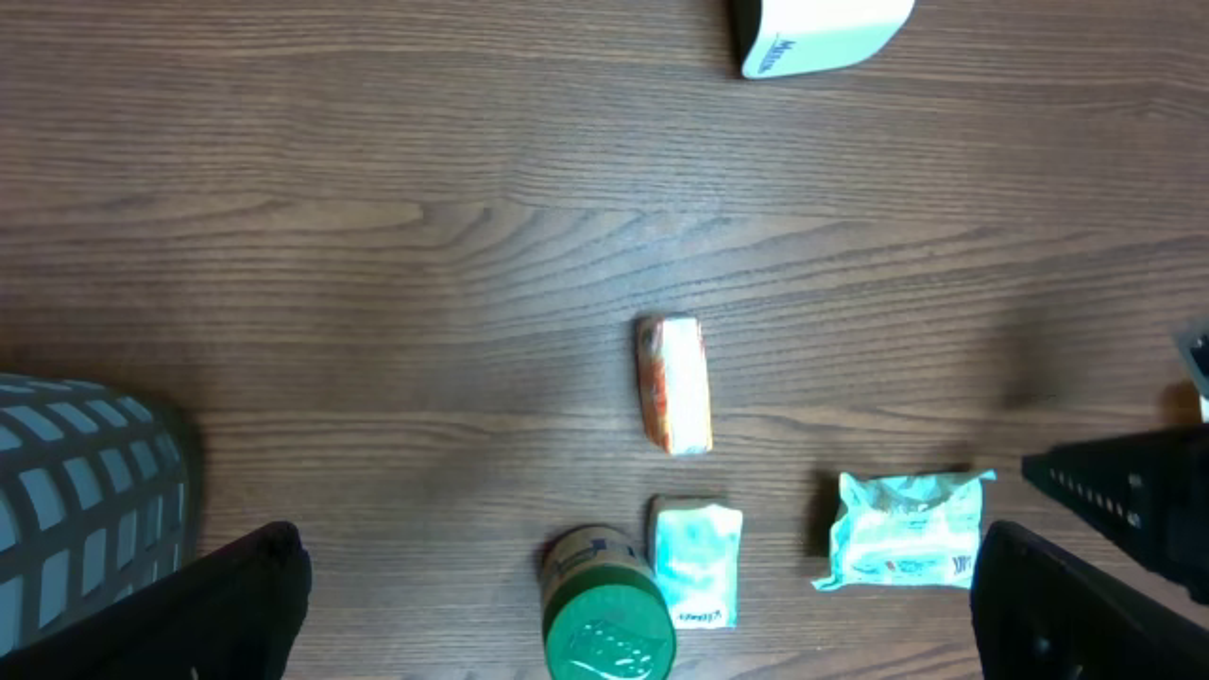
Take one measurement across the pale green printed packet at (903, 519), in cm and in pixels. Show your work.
Real size ~ 6.6 cm
Edges: (903, 476), (904, 583)
Apparent size = sqrt((904 - 903)**2 + (583 - 476)**2) = 107 px
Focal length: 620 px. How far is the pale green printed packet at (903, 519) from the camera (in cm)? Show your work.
Distance = focal length * real size / apparent size = 620 * 6.6 / 107 = 38.2 cm
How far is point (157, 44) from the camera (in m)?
0.337
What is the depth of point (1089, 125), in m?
0.410
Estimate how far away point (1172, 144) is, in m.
0.418
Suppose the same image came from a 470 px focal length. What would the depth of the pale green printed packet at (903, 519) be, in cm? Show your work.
Distance = focal length * real size / apparent size = 470 * 6.6 / 107 = 29.0 cm
